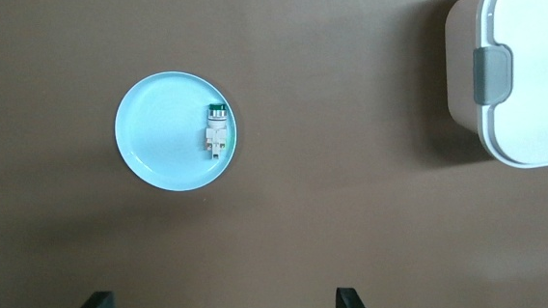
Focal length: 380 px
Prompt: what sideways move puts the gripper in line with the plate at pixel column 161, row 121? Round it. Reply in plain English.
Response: The sideways correction needed to align the end effector with the plate at pixel column 161, row 121 is 13 cm left.

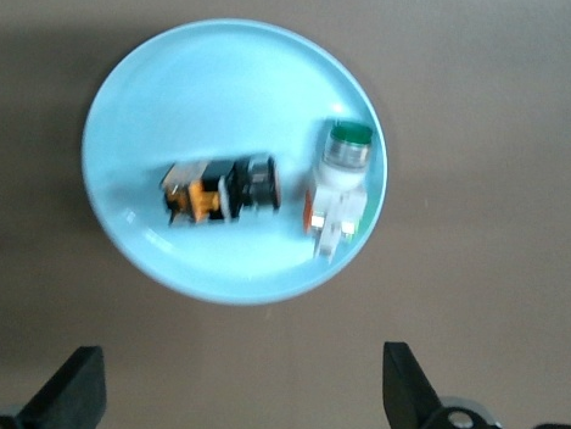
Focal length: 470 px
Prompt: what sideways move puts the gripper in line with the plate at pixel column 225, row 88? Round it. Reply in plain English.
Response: The sideways correction needed to align the end effector with the plate at pixel column 225, row 88 is 2 cm left.

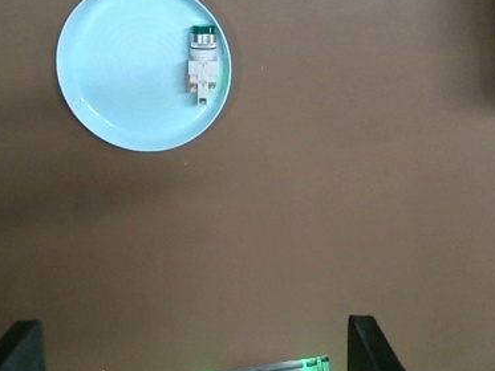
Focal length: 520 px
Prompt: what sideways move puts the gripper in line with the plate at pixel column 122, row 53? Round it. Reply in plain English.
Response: The sideways correction needed to align the end effector with the plate at pixel column 122, row 53 is 11 cm left.

